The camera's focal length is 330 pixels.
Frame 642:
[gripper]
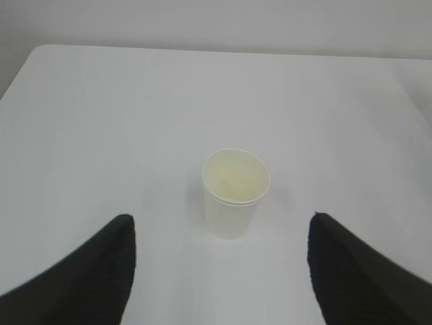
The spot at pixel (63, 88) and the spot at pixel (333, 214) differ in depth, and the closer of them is the spot at pixel (333, 214).
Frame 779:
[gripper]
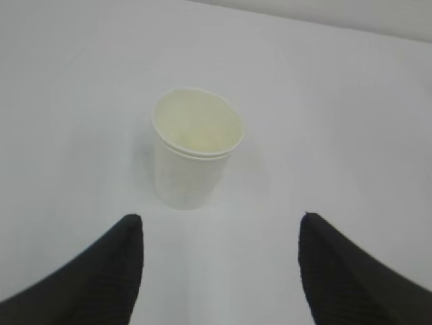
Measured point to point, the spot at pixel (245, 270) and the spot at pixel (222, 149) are 3.9 inches apart.
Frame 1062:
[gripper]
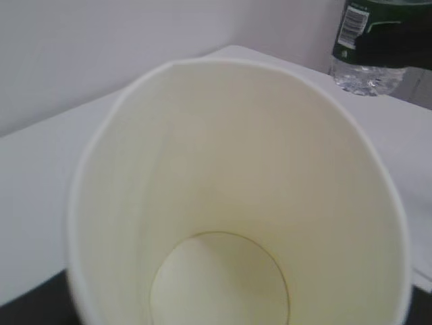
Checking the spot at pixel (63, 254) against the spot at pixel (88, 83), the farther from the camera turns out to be the spot at pixel (88, 83).
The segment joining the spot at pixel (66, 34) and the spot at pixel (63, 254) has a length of 13.5 inches.
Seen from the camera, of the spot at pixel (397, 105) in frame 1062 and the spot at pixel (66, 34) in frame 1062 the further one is the spot at pixel (397, 105) in frame 1062.
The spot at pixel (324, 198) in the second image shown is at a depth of 13.3 inches.
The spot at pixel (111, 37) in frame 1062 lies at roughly 23.3 inches from the camera.
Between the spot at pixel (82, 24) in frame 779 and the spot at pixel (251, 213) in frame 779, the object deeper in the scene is the spot at pixel (82, 24) in frame 779.
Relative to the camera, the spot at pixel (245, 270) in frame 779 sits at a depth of 10.5 inches.
